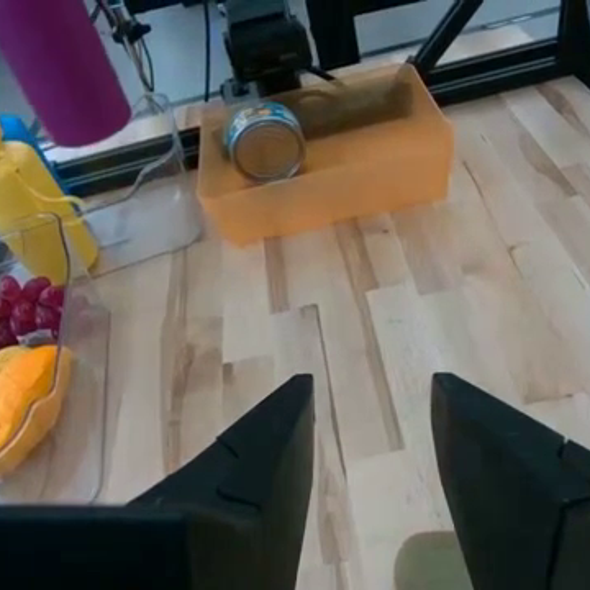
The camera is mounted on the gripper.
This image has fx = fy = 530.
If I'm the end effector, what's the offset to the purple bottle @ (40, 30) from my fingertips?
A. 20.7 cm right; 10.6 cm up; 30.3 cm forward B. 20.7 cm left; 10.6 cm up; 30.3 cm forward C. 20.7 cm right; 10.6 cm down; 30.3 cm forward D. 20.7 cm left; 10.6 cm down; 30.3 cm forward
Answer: B
